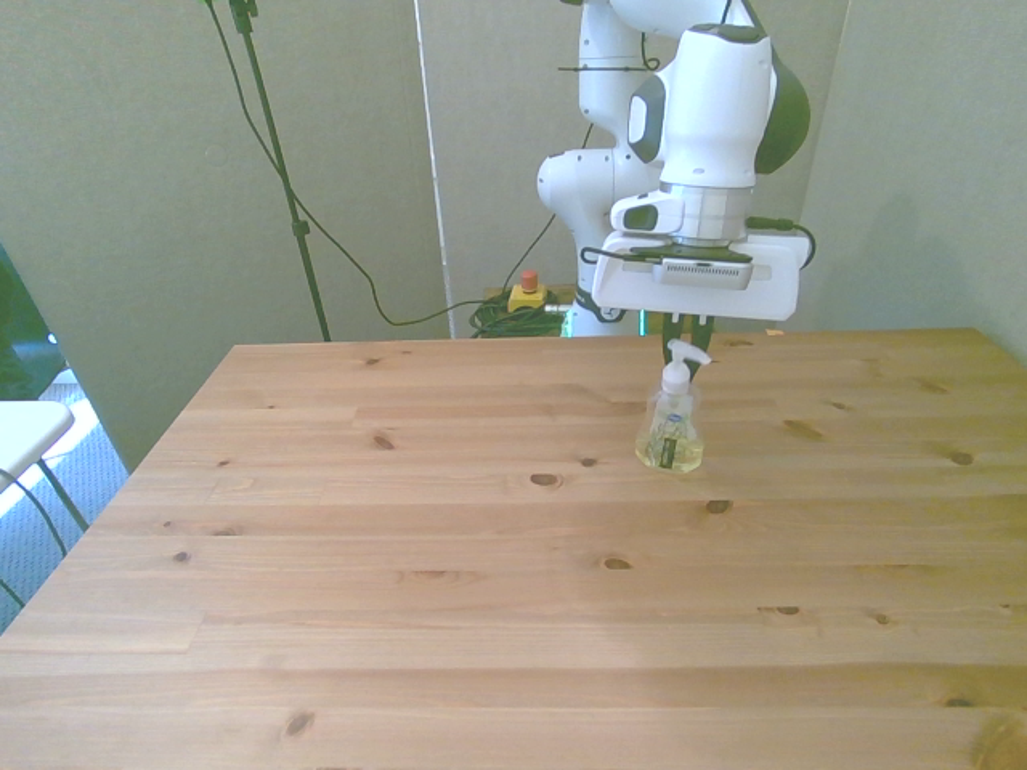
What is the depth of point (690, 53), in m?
0.535
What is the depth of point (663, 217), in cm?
58.1
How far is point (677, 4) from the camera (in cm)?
71.0
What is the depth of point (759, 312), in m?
0.615
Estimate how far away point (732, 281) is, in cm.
60.9
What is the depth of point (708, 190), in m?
0.558
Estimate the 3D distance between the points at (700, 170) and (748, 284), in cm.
12.1
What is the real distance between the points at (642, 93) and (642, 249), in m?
0.148
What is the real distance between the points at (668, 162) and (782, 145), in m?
0.139
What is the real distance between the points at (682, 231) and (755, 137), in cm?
9.7
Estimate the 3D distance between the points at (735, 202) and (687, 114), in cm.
8.7
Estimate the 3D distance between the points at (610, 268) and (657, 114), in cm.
14.6
